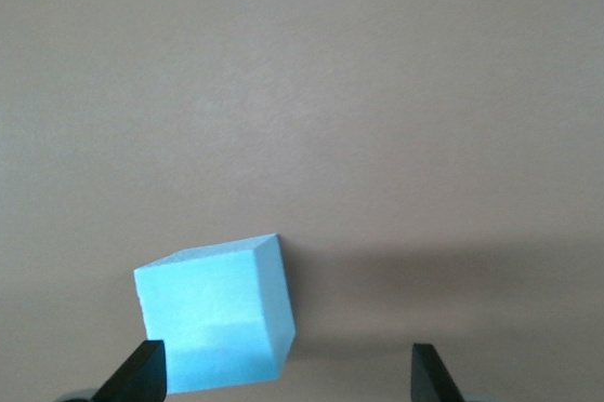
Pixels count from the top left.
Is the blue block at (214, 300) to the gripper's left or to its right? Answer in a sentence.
I'd say left.

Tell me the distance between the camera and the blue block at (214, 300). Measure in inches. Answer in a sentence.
That's 7.6 inches.

